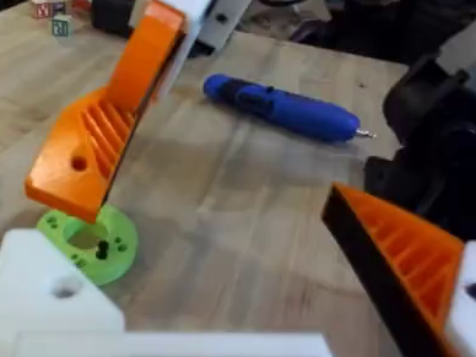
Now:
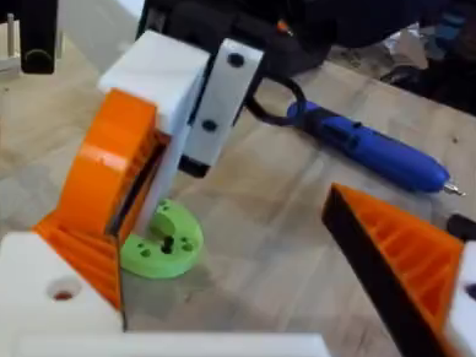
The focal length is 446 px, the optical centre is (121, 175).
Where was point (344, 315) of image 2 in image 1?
[283, 279]
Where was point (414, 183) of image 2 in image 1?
[331, 135]
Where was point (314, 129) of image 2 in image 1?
[232, 100]
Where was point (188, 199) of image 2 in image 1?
[119, 199]
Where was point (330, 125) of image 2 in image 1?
[245, 95]
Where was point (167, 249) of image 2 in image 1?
[103, 254]
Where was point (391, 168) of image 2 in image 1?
[307, 125]
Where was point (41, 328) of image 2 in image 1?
on the gripper
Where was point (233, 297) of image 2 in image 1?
[177, 286]
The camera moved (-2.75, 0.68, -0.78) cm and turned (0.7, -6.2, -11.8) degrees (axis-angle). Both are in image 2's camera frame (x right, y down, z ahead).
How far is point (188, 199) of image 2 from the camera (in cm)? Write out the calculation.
Match in image 1: (119, 199)
Lens distortion: small
With the camera's turn undone = (119, 199) rotated by (-0.7, 6.2, 11.8) degrees = (162, 209)
Disparity in x = 162 - 188 = -26 px
Pixels from centre = 162 - 121 = 41 px
Depth = (focal length · move right - pixels from centre · move ahead) / disparity = (446 · (-2.75) - 41 · (-0.78)) / (-26) = (-1226.5 - (-31.98)) / (-26) = -1194.52 / (-26) = 45.9 cm
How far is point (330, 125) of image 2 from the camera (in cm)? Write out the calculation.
Match in image 1: (245, 95)
Lens distortion: small
With the camera's turn undone = (245, 95) rotated by (-0.7, 6.2, 11.8) degrees = (312, 131)
Disparity in x = 312 - 330 = -18 px
Pixels from centre = 312 - 121 = 191 px
Depth = (focal length · move right - pixels from centre · move ahead) / disparity = (446 · (-2.75) - 191 · (-0.78)) / (-18) = (-1226.5 - (-148.98)) / (-18) = -1077.52 / (-18) = 59.9 cm
